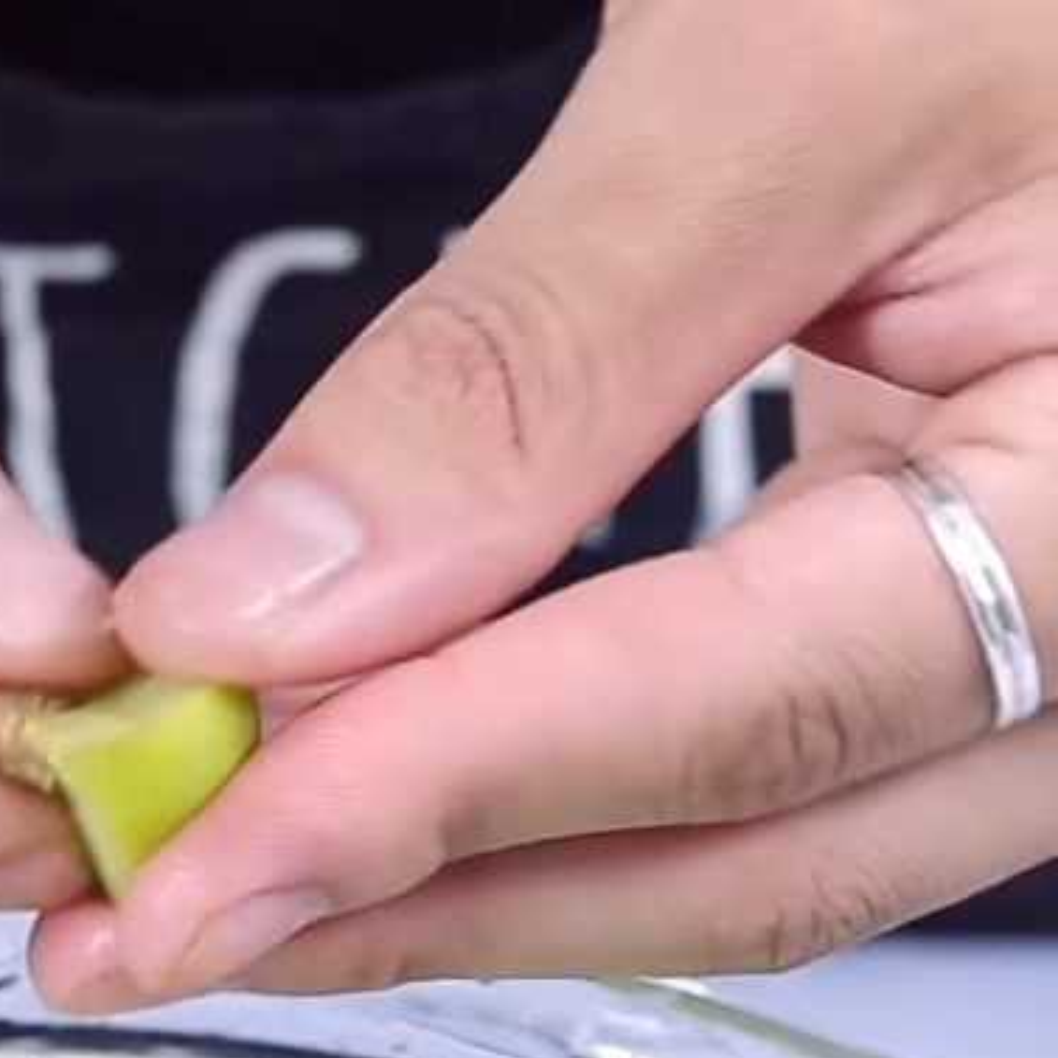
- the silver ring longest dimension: 0.9 inches
